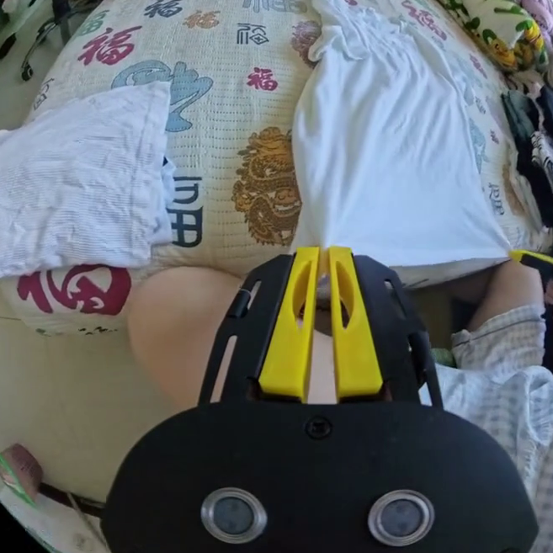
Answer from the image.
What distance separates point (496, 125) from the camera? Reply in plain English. The camera sees point (496, 125) at a depth of 47.7 cm.
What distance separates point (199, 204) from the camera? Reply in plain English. The camera sees point (199, 204) at a depth of 33.1 cm.
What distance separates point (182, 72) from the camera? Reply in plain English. The camera sees point (182, 72) at a depth of 31.3 cm.
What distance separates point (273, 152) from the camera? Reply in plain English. The camera sees point (273, 152) at a depth of 35.0 cm.
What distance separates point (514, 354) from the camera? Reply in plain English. The camera sees point (514, 354) at a depth of 33.7 cm.
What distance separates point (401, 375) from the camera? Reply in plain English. The camera sees point (401, 375) at a depth of 6.1 cm.
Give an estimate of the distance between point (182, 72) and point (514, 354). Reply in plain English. Going straight from point (182, 72) to point (514, 354) covers 89.6 cm.
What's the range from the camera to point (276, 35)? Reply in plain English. Measured from the camera, point (276, 35) is 33.3 cm away.
